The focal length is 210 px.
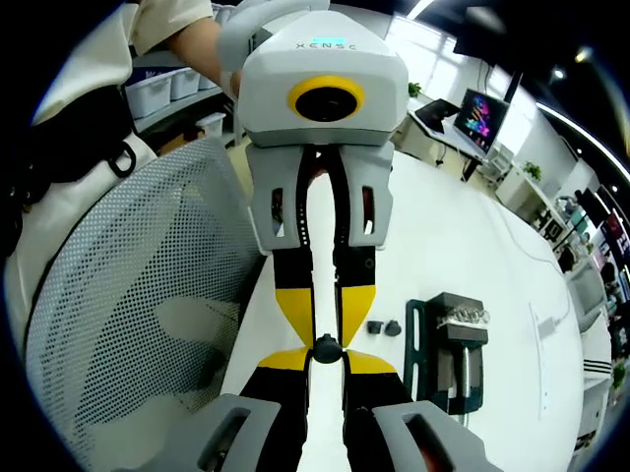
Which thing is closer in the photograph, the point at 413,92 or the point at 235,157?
the point at 235,157

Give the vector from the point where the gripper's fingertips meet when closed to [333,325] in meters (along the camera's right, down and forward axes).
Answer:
(0.005, 0.021, 0.089)

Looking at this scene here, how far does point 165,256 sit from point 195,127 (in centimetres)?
173.6

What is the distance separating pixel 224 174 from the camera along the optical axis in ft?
0.616

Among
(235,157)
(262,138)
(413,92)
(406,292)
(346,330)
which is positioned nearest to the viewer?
(262,138)

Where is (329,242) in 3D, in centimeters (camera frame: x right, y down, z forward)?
(0.6, -0.9, 28.5)

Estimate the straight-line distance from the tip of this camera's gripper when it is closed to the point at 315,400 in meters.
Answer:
0.092

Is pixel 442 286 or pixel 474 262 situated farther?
pixel 474 262

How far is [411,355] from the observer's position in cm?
20.3

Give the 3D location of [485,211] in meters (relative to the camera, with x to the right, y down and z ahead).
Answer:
(0.496, -0.114, 0.497)

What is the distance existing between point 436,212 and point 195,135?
1.772m

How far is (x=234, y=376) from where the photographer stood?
0.524 feet

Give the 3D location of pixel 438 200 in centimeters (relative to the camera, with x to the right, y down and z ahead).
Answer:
(27.4, -11.7, 44.0)

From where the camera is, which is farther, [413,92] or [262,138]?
[413,92]

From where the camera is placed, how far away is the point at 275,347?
0.616 ft

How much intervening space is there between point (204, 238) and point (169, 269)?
49mm

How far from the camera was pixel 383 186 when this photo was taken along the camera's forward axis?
10.9cm

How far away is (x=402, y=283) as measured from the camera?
0.268 m

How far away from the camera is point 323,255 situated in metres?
0.270

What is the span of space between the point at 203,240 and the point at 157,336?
0.358 feet

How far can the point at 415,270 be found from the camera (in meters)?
0.287

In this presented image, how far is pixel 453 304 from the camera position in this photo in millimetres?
209

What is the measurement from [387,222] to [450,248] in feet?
0.994

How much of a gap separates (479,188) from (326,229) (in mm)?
3900

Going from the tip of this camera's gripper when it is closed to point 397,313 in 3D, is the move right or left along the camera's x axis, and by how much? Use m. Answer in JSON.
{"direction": "right", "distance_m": 0.085}

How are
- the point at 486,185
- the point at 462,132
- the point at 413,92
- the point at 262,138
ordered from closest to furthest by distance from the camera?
1. the point at 262,138
2. the point at 462,132
3. the point at 413,92
4. the point at 486,185

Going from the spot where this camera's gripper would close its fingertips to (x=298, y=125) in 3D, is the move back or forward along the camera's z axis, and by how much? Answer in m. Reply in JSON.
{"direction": "back", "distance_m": 0.046}
